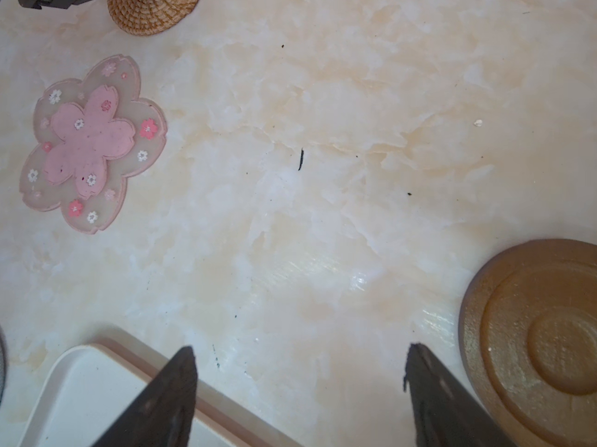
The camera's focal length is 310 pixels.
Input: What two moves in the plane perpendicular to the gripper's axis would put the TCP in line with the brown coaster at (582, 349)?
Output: 0.154 metres right; 0.060 metres down
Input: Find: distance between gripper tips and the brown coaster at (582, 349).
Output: 0.174 metres
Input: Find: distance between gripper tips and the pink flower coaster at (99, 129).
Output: 0.281 metres
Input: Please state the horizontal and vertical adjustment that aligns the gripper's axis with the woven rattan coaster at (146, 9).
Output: 0.146 metres left; 0.100 metres up
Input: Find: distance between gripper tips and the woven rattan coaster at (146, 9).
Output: 0.323 metres
